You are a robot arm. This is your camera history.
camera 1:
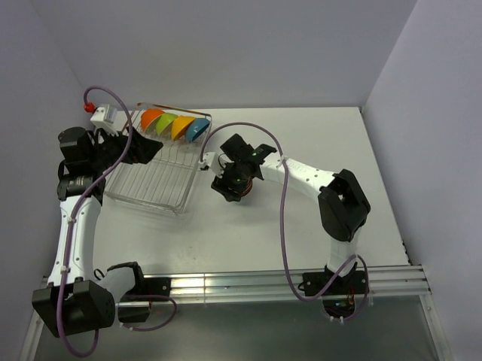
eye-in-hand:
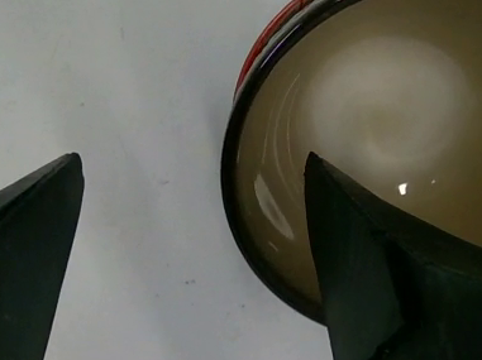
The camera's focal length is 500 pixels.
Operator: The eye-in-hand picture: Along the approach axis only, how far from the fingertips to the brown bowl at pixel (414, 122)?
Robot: 3.8 cm
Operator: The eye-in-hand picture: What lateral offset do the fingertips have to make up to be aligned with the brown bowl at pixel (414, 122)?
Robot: right: 8.5 cm
